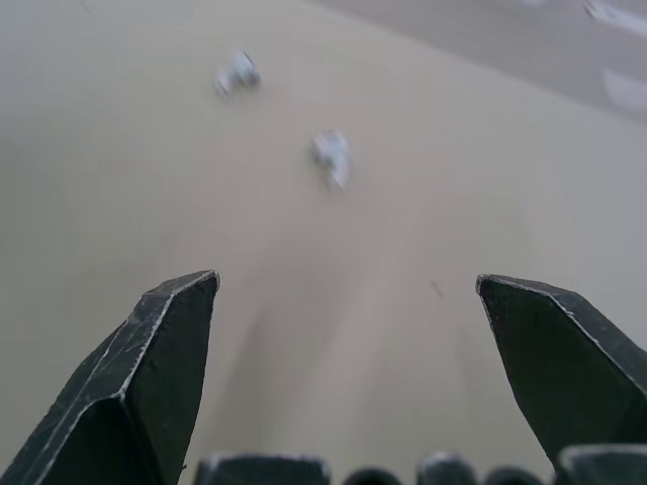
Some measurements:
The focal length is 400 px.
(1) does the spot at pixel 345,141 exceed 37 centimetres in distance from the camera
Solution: No
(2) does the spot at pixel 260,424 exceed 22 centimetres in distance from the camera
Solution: No
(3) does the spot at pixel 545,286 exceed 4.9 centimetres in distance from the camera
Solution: Yes
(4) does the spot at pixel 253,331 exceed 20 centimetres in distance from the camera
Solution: No
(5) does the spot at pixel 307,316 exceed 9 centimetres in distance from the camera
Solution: Yes
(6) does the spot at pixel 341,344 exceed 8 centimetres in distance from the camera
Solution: Yes
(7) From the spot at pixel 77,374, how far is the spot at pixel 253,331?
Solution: 7 centimetres
